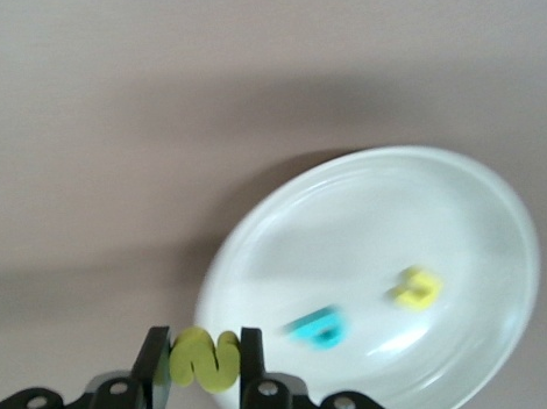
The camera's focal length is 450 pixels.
(1) How far back from the lens is point [5, 250]?
Solution: 23.1 cm
(2) Depth to point [440, 106], please.
Solution: 25.7 cm
(3) Under 60 cm from the camera, point [440, 205]?
Solution: Yes
(4) How far into the scene is the beige plate near [362, 214], counting from the camera?
Solution: 26.1 cm
(5) Distance of point [379, 117] from the lens?
Solution: 25.2 cm
